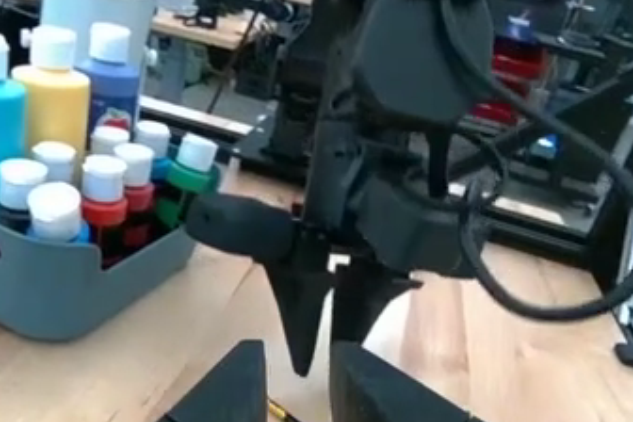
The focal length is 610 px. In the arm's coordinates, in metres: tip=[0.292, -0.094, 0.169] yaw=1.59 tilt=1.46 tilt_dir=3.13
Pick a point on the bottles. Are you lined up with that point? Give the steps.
Bottles: pixel (68, 130)
Going straight down, the gripper lands: below the image
Offset right in the image ≈ -0.114 m
Offset up in the image ≈ 0.314 m
Image right, in the arm's axes = (cos(yaw), sin(yaw)) = (cos(1.59), sin(1.59)) = (-0.019, 1.000)
Image up, in the arm's axes = (-sin(yaw), cos(yaw)) = (-1.000, -0.019)
Move = offset right × image right + offset up × image up = -0.114 × (-0.019, 1.000) + 0.314 × (-1.000, -0.019) = (-0.312, -0.120) m
Target = tip + move = (0.292, -0.094) + (-0.312, -0.120) = (-0.020, -0.214) m
Distance to move = √((-0.312)² + (-0.120)²) = 0.334 m
Lined up (within 0.02 m)? 0.334 ≥ 0.02, so no
